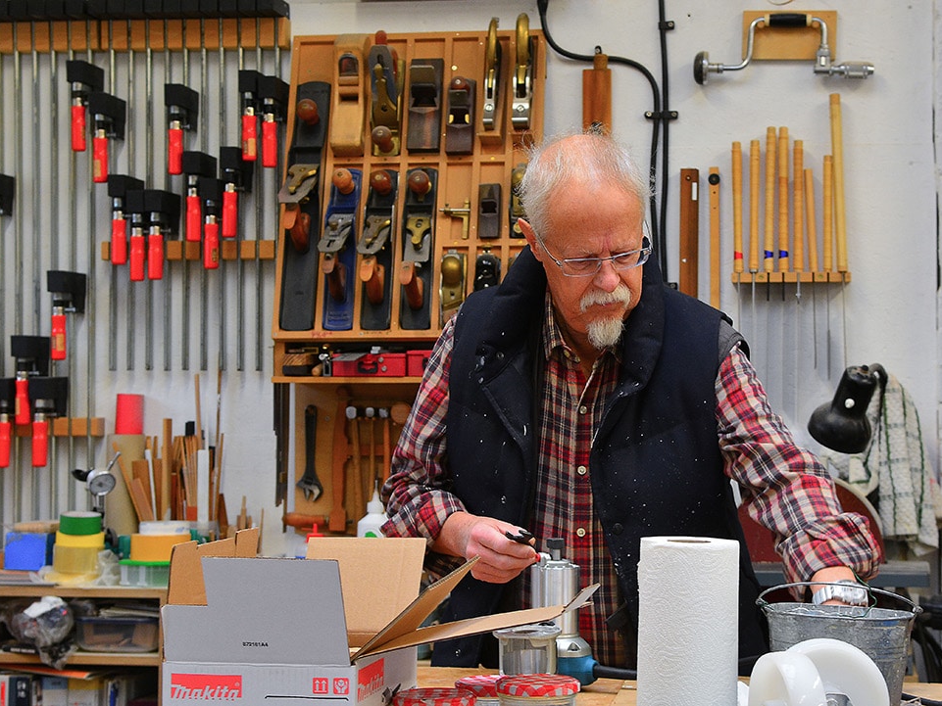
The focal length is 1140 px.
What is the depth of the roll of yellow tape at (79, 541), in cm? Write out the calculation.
Edge pixels: (55, 540), (104, 540)
Real size ≈ 15.0 cm
Size in the image = 104 - 55 = 49 px
Depth = focal length * real size / size in the image = 1140 * 15.0 / 49 = 349.0 cm
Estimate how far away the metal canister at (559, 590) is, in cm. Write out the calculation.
Edge pixels: (558, 538), (584, 686)
Real size ≈ 21.6 cm
Size in the image = sqrt((584 - 558)^2 + (686 - 538)^2) = 150 px
Depth = focal length * real size / size in the image = 1140 * 21.6 / 150 = 164.2 cm
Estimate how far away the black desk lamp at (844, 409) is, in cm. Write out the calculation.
Edge pixels: (857, 365), (834, 451)
Real size ≈ 22.4 cm
Size in the image = sqrt((857 - 834)^2 + (451 - 365)^2) = 89 px
Depth = focal length * real size / size in the image = 1140 * 22.4 / 89 = 286.9 cm
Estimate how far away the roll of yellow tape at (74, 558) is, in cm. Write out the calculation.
Edge pixels: (53, 559), (98, 561)
Real size ≈ 13.8 cm
Size in the image = sqrt((98 - 53)^2 + (561 - 559)^2) = 45 px
Depth = focal length * real size / size in the image = 1140 * 13.8 / 45 = 349.6 cm
